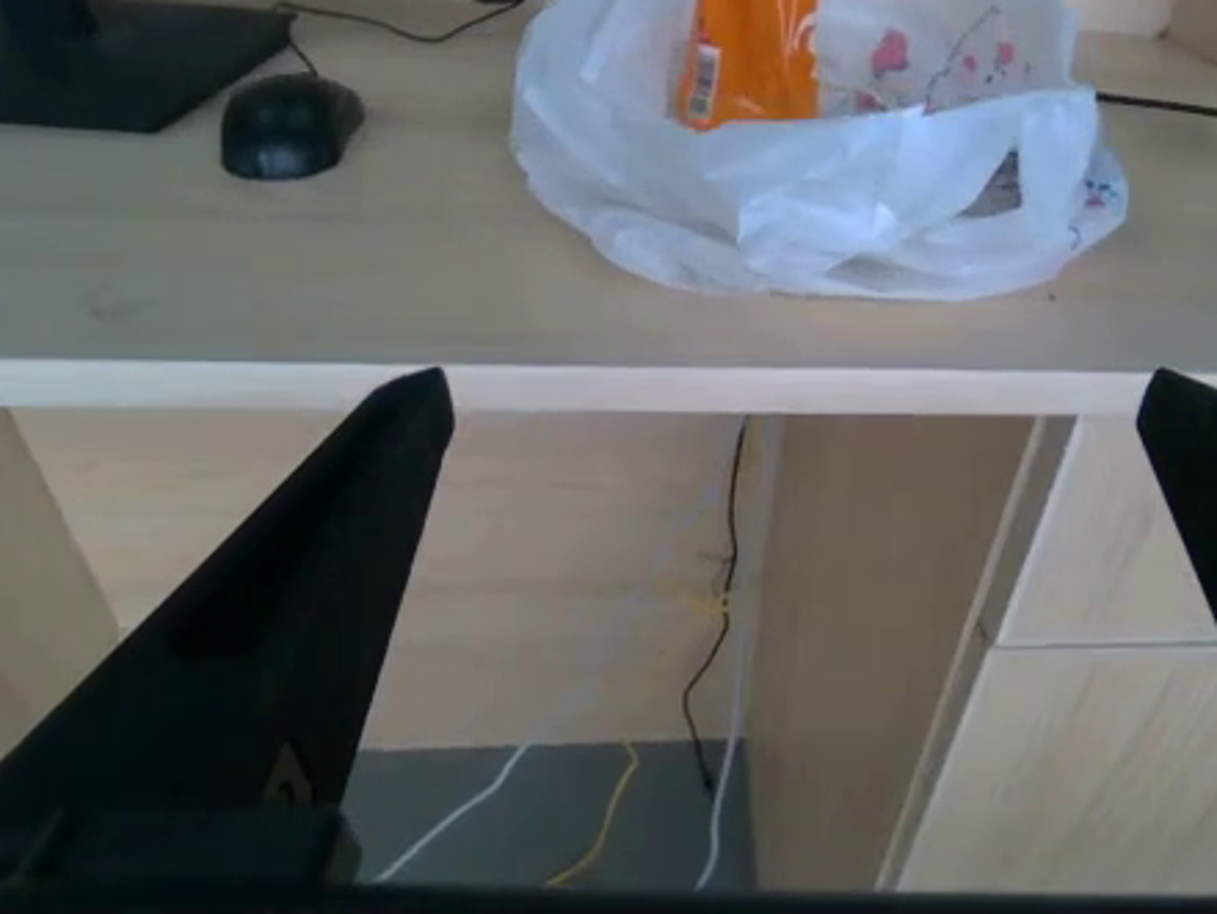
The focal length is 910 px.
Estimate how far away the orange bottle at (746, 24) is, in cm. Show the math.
Actual span ≈ 5.5 cm
Edges: (696, 24), (815, 24)
Apparent span = 815 - 696 = 119 px
Distance from the camera = focal length × actual span / apparent span = 910 × 5.5 / 119 = 42.1 cm
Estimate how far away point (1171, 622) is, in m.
0.419
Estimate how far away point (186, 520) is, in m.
0.954
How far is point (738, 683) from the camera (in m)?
1.133
